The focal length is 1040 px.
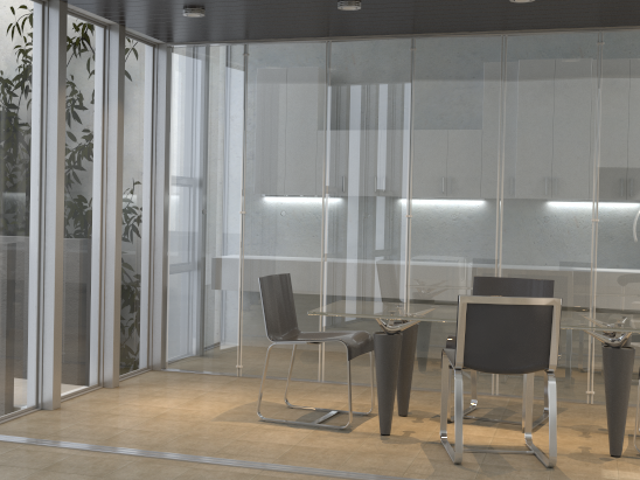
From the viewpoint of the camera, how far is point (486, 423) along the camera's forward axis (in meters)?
6.85

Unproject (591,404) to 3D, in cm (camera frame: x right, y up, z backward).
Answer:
(194, -118, -766)

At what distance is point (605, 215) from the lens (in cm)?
761

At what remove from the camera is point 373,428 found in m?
6.56

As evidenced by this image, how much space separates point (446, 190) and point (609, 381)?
2.32 metres

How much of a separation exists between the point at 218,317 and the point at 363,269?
1.25 m

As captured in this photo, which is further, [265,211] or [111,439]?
[265,211]

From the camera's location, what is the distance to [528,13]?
7029mm

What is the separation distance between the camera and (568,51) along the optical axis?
7.66 meters

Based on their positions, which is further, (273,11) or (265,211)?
(265,211)

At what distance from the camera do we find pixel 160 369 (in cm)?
849

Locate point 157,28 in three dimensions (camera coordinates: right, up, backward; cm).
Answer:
(-122, 159, -768)

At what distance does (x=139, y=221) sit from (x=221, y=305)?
0.95 m

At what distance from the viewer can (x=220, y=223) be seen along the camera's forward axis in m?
8.33

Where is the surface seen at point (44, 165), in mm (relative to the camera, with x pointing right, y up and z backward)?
(-1807, 492, -6680)

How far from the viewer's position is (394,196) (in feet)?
26.2

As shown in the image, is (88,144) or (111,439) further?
(88,144)

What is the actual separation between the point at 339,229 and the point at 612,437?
112 inches

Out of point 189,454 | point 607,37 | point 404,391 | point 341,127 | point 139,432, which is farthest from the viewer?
point 341,127

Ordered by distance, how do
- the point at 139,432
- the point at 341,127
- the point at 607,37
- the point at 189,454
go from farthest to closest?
the point at 341,127 > the point at 607,37 > the point at 139,432 > the point at 189,454

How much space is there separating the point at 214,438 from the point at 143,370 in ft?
8.08

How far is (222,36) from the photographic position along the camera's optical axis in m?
8.04

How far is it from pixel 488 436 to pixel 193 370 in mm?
2868
